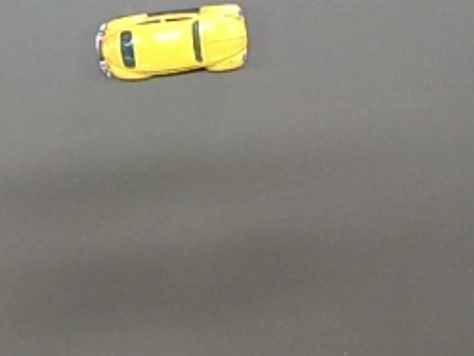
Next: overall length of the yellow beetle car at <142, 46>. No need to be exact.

About 11 cm.

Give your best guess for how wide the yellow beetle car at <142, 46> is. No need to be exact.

I'd estimate 4 cm.

